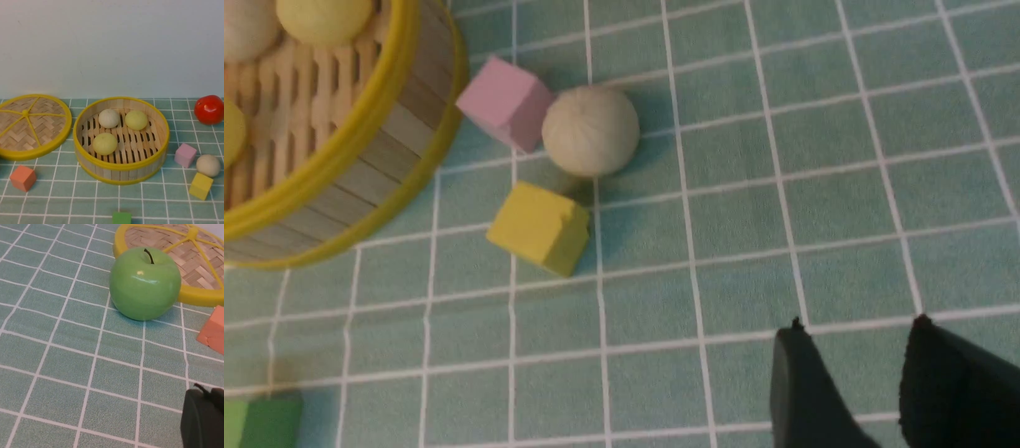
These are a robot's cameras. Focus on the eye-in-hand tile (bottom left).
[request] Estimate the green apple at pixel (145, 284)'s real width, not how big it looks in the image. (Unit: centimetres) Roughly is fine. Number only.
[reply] 8
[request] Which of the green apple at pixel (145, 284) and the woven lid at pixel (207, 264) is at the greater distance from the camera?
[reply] woven lid
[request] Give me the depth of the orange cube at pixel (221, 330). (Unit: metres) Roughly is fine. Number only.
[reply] 0.31
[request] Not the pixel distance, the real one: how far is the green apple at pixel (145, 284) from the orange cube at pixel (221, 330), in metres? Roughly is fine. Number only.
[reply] 0.10
